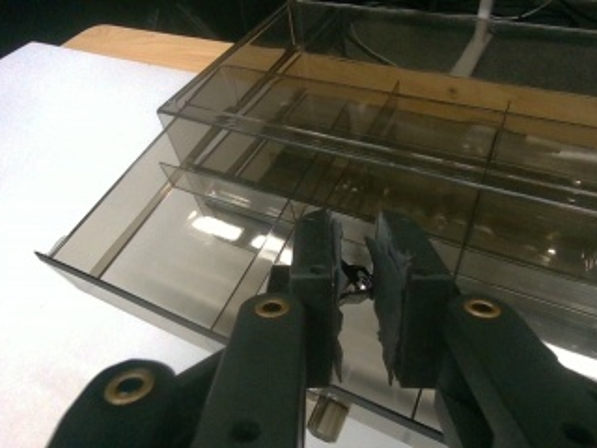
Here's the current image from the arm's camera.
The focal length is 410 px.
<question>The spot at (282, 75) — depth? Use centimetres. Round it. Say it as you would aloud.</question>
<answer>Twenty-seven centimetres</answer>
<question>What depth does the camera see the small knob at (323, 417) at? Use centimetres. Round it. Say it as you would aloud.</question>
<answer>Twelve centimetres</answer>
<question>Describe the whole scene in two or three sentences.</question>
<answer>A dark two-jawed gripper with brass-coloured rings reaches over a see-through, smoky plastic organiser with a pulled-out, divided drawer. The organiser rests on a white surface, with light wood visible behind it. The far background is dark, with some cables showing.</answer>
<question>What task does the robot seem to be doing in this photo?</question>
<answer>Handling a small item at a drawer</answer>
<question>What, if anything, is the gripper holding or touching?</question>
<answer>A small, shiny, dark metallic-looking item is between the gripper's jaws, though it isn't clear whether they are gripping it.</answer>
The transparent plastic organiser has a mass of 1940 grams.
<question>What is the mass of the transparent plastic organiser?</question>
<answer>The transparent plastic organiser has a mass of 1940 grams.</answer>
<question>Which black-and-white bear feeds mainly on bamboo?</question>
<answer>The giant panda</answer>
